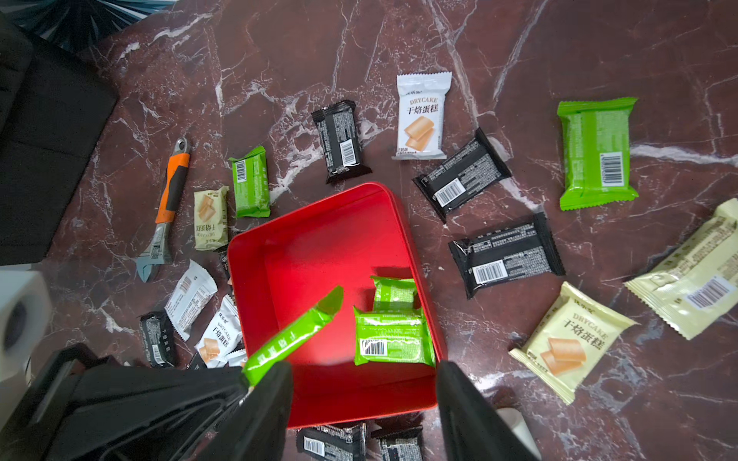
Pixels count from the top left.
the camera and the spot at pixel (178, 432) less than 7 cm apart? no
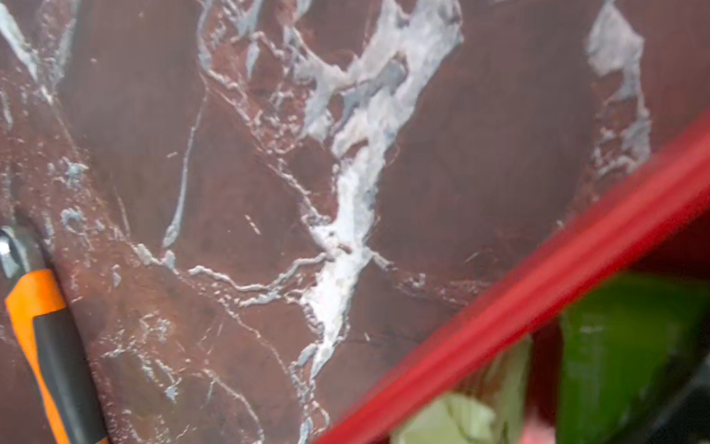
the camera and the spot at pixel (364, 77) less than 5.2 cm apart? no
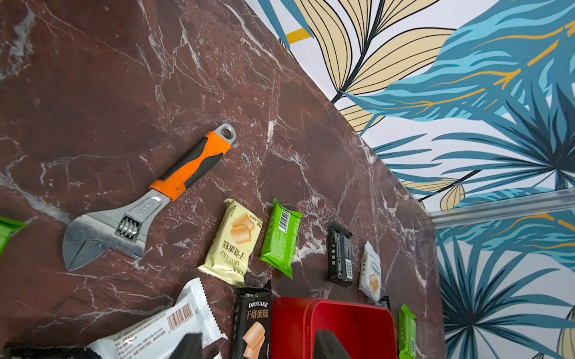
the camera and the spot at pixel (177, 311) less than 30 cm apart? yes
